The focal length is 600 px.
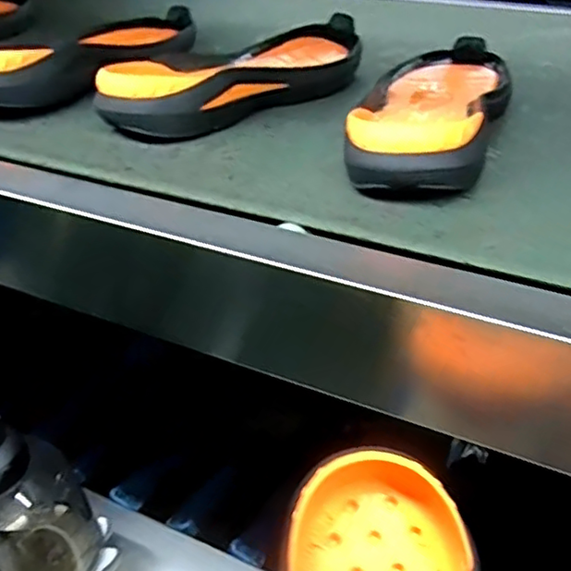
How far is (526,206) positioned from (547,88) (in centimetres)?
26.5

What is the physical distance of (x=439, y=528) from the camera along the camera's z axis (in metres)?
0.303

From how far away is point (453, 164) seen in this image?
0.409m

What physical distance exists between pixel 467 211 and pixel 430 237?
47 millimetres

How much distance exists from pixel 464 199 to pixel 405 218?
51mm

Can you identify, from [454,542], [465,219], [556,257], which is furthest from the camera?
[465,219]

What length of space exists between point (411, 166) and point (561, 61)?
39.5 cm

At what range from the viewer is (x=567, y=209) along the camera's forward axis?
40.9 centimetres

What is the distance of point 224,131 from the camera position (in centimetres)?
55.7

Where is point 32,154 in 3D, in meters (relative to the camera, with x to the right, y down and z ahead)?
(-0.206, -0.103, 0.548)

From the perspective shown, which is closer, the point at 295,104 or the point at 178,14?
the point at 295,104

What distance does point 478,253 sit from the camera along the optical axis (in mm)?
372

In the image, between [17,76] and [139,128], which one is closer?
[139,128]

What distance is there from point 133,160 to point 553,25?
0.604 meters

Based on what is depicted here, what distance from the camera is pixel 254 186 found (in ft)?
1.557

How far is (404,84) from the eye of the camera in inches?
23.06

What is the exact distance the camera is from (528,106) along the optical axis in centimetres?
57.7

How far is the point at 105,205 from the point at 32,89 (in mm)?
229

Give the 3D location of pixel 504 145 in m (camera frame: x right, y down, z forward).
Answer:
(0.184, -0.113, 0.503)

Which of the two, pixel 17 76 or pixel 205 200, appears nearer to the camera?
pixel 205 200

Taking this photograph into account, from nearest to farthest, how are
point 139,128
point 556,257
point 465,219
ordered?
point 556,257, point 465,219, point 139,128

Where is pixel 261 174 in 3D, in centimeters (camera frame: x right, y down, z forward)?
(-1.5, -8.3, 49.2)

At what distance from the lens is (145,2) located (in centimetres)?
109.9
